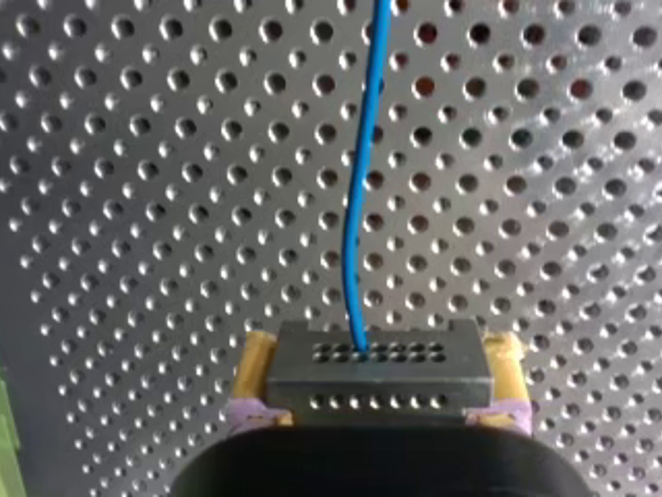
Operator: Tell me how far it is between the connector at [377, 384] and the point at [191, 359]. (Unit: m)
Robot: About 0.23 m.
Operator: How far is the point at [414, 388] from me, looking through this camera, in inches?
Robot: About 4 in.
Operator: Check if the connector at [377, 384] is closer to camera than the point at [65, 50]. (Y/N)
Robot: Y.
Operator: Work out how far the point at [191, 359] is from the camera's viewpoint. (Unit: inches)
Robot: About 13 in.
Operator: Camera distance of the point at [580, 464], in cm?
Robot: About 32 cm.
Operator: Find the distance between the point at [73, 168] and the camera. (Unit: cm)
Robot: About 29 cm.
